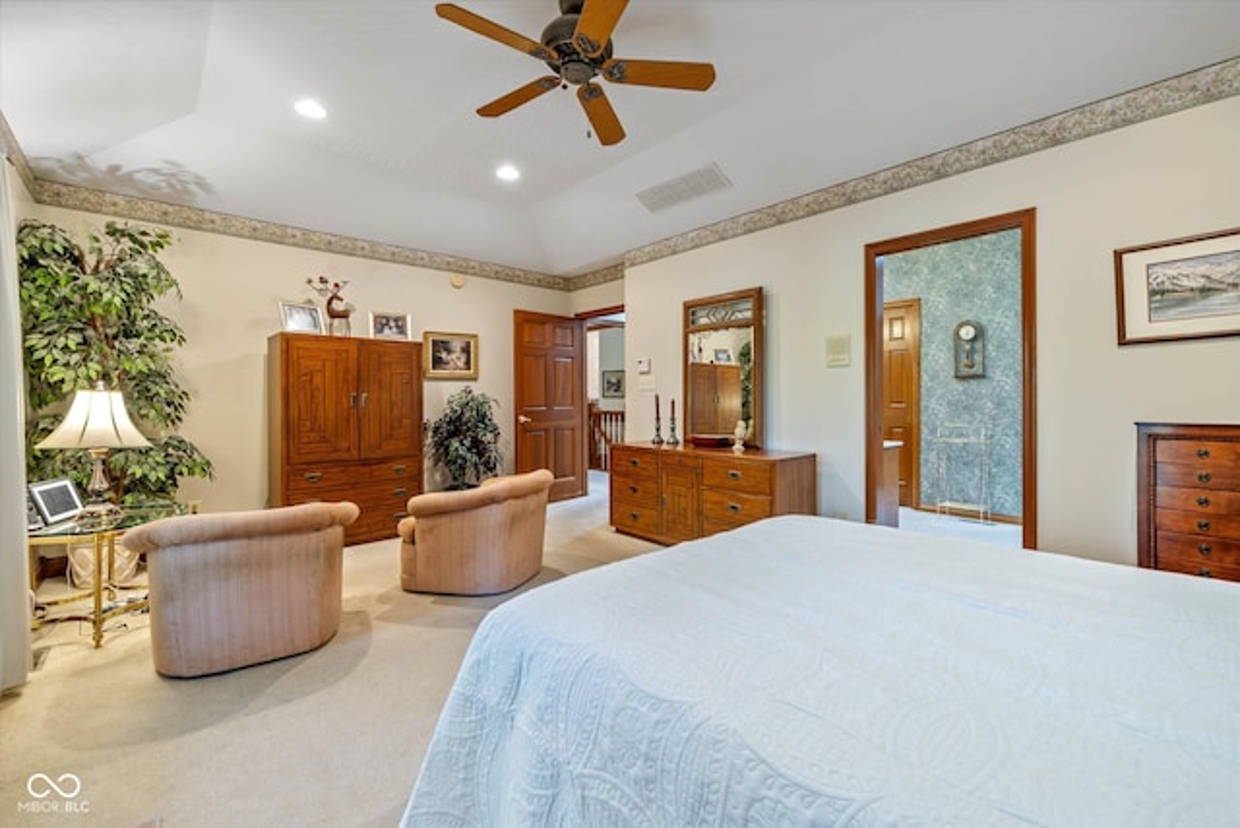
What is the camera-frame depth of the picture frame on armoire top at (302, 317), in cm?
444.5
